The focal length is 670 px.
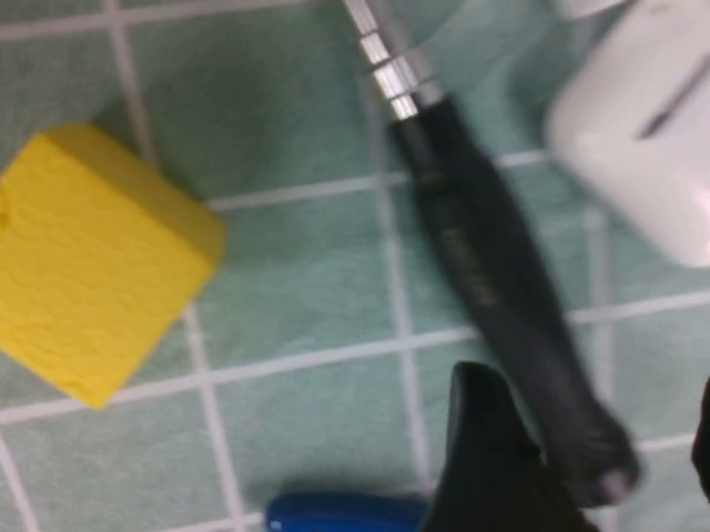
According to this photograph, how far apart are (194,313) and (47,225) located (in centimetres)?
4.9

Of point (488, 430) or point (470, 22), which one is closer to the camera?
point (488, 430)

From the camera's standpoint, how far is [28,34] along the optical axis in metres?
0.132

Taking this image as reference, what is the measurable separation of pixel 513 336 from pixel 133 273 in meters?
0.077

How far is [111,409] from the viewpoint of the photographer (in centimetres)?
15.4

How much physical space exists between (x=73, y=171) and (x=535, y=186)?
96 mm

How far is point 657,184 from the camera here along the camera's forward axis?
139 millimetres

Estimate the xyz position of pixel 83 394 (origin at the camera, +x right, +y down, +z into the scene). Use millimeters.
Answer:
(-45, 19, 114)

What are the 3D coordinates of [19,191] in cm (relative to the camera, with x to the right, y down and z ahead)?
(-5.1, -1.4, 10.4)

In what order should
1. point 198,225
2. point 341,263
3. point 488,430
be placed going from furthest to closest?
point 341,263 → point 198,225 → point 488,430

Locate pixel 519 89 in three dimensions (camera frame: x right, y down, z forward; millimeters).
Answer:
(36, -41, 145)

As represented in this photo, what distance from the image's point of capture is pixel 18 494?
15.8 cm

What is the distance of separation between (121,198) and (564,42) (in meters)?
0.097

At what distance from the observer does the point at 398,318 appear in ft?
0.510

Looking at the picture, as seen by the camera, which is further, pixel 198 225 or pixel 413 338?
pixel 413 338

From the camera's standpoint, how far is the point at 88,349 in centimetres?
11.1

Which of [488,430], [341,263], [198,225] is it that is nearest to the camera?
[488,430]

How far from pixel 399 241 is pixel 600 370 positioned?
0.197 ft

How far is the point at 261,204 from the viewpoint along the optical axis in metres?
0.145

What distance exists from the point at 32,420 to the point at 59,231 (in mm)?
67

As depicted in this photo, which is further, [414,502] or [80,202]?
[414,502]

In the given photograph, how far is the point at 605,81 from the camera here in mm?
132

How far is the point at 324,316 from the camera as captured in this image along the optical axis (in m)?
0.154
